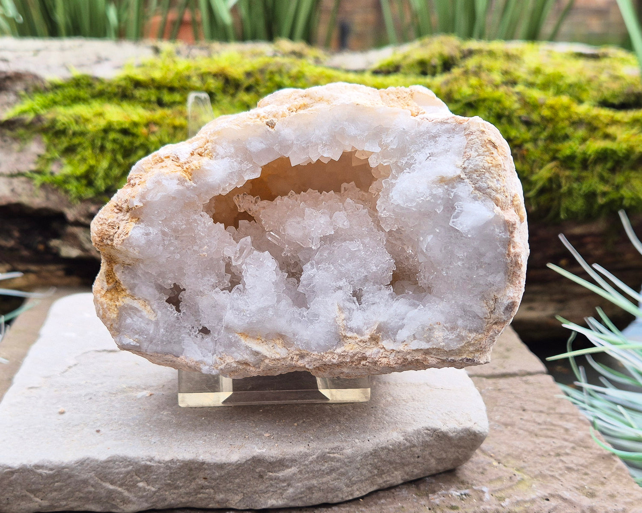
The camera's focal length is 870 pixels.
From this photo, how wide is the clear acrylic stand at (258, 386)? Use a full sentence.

The clear acrylic stand at (258, 386) is approximately 0.053 m in width.

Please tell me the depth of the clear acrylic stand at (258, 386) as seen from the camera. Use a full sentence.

The distance from the camera to the clear acrylic stand at (258, 386) is 0.243 m.

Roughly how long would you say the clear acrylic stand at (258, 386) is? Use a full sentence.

In real life, the clear acrylic stand at (258, 386) is about 0.089 m long.

